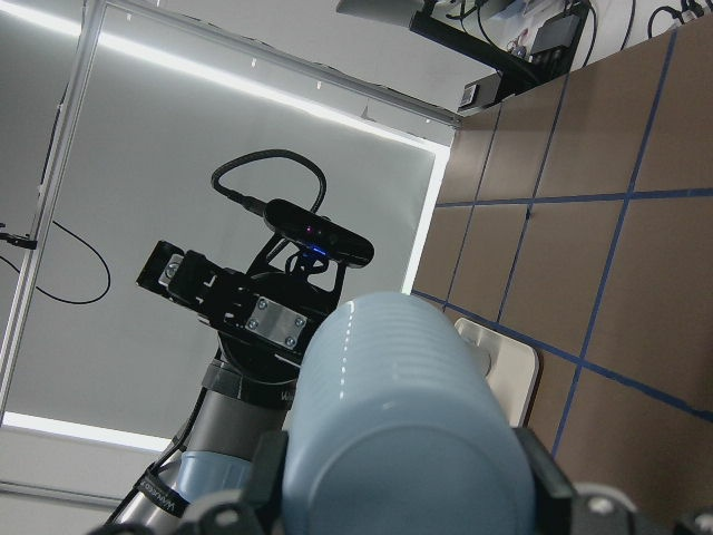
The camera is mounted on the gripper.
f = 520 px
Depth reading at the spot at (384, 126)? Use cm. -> 180 centimeters.
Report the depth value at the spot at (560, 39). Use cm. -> 110 centimeters.
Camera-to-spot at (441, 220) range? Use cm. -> 133 centimeters.
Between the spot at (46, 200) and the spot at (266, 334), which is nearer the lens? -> The spot at (266, 334).
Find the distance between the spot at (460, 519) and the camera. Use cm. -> 11 centimeters.
